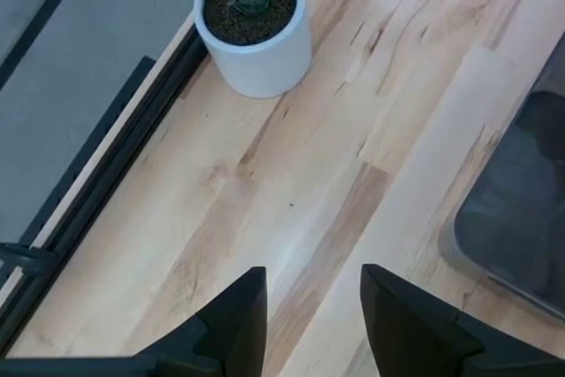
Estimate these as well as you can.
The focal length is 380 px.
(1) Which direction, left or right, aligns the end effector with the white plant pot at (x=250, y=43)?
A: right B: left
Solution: B
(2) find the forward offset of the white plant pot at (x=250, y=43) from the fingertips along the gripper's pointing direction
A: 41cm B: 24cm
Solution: B
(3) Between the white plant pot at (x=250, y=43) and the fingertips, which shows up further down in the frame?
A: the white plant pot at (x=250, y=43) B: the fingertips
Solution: B
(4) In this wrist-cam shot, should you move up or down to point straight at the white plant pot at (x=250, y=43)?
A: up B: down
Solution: A
